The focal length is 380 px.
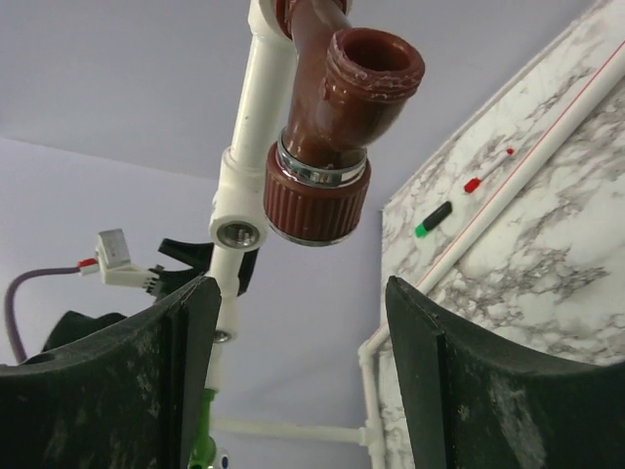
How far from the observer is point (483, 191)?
0.61m

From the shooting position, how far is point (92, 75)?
64.5 centimetres

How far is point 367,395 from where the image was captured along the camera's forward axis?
826 millimetres

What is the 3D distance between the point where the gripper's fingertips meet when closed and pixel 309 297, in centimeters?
78.9

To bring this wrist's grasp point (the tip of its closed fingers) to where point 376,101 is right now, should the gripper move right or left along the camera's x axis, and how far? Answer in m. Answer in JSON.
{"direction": "right", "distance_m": 0.018}

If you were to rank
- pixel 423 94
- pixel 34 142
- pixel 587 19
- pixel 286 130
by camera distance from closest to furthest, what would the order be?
pixel 286 130 → pixel 587 19 → pixel 423 94 → pixel 34 142

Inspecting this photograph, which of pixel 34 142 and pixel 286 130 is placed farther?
pixel 34 142

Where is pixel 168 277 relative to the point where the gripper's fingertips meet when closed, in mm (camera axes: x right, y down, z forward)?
(-156, 25, 272)

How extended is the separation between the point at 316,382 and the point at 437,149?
1.870 feet

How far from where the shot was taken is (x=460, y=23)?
0.53 meters

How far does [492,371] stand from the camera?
2.38 inches

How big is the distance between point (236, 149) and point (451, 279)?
1.675 feet

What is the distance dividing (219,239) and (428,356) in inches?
7.53

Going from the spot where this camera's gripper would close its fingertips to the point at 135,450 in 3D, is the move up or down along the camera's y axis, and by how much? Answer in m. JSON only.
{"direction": "down", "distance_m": 0.027}

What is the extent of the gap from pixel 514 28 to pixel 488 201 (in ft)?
0.80

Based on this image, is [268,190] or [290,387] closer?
[268,190]

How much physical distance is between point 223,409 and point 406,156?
0.66 metres

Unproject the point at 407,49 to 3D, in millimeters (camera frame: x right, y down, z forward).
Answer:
(19, -39, 80)

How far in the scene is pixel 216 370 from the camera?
46.7cm

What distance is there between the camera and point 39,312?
2.426 feet

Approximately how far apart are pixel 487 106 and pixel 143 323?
68.6 centimetres

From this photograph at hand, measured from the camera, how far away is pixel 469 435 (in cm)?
6.8

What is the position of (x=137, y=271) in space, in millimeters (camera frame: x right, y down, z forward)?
(-193, 37, 412)

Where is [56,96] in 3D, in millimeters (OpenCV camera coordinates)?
(-480, -261, 699)

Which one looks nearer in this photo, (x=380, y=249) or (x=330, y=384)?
(x=330, y=384)

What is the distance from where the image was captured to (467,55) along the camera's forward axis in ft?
1.89

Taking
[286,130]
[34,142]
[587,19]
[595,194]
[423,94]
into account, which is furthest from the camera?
[34,142]
